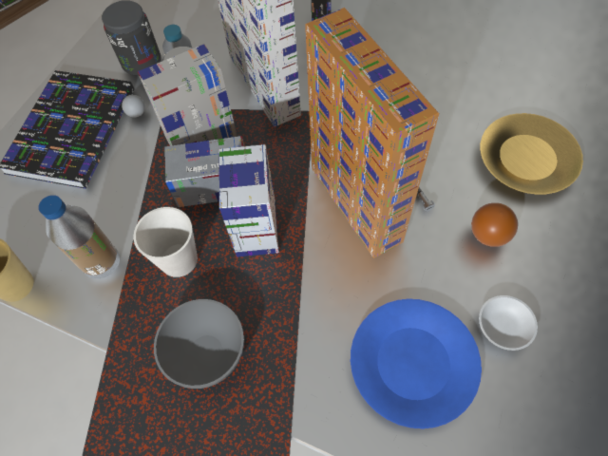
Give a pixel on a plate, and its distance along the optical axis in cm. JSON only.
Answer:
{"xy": [531, 153], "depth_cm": 89.9}

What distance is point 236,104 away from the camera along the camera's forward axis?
98.1 centimetres

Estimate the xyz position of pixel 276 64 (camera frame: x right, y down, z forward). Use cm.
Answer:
(-4.2, -25.5, 82.8)

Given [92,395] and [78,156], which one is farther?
[92,395]

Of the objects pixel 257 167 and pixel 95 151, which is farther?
pixel 95 151

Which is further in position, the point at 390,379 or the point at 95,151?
the point at 95,151

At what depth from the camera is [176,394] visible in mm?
736

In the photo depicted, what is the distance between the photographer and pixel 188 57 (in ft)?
2.660

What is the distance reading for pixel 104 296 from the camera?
811 millimetres

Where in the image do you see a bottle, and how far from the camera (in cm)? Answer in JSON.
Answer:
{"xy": [79, 237], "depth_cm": 72.1}

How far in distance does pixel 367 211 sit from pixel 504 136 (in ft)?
1.095

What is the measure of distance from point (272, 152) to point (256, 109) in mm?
102

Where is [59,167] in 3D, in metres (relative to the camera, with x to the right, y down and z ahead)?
(-0.416, -0.103, 0.904)

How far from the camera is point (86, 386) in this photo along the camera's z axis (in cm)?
138.5

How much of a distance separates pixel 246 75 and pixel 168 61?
0.193 m

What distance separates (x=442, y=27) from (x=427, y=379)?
695mm

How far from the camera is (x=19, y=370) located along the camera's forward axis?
1.412 m

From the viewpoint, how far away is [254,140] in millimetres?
938

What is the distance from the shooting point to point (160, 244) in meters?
0.819
